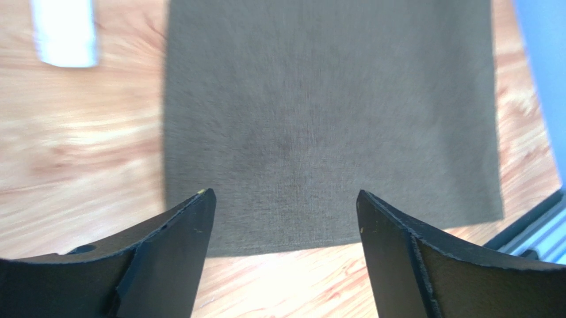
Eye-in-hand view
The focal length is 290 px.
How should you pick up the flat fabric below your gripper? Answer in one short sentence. Pinch it gently at an edge or corner and lift it slowly.
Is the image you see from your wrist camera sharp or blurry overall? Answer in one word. Blurry
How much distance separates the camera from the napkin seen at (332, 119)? Depth: 12.7 inches.
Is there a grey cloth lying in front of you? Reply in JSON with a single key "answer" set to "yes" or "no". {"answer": "yes"}
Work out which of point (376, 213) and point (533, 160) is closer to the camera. It's point (376, 213).
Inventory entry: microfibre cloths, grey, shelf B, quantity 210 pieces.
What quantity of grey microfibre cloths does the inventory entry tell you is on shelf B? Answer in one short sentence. The entry lists 210 pieces.
